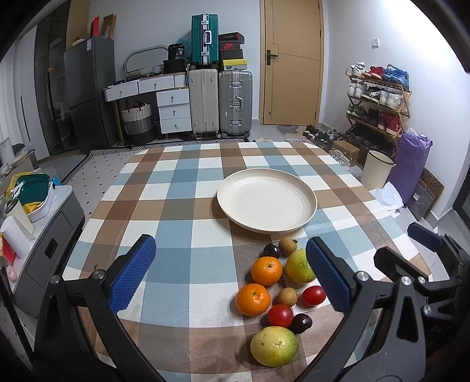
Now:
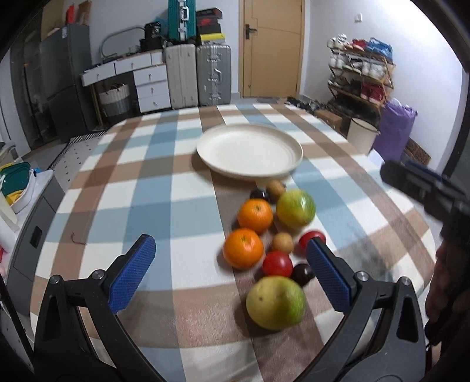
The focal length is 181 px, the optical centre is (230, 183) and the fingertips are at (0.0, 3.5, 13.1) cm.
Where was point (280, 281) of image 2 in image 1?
[280, 331]
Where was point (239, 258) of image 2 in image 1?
[249, 307]
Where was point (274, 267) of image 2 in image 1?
[277, 318]
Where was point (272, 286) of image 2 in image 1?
[272, 335]
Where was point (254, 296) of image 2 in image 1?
[257, 341]
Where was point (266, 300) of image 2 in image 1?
[266, 345]
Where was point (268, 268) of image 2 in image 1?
[272, 318]
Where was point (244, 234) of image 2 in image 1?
[255, 289]
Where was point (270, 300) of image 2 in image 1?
[269, 345]
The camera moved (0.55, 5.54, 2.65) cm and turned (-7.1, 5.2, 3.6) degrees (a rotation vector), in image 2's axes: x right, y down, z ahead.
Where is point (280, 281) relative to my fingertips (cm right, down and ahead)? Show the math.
Match in image 1: (280, 331)
Lens distortion: too large to triangulate
Estimated depth ≈ 15.1 cm
Right of the camera ≈ 4.9 cm
Down from the camera ≈ 9.4 cm
Offset = (right, down, depth) - fingertips = (4.9, 9.4, 15.1) - (0.0, 3.5, 13.1) = (4.9, 5.9, 2.0) cm
If I closed now, would that point be between the fingertips? no
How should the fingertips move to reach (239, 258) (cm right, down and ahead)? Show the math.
Match in image 1: (249, 307)
Lens distortion: too large to triangulate
Estimated depth ≈ 19.1 cm
Right of the camera ≈ 1.1 cm
Down from the camera ≈ 8.3 cm
Offset = (right, down, depth) - fingertips = (1.1, 8.3, 19.1) - (0.0, 3.5, 13.1) = (1.1, 4.8, 6.0) cm
If I closed now, would that point be between the fingertips? no
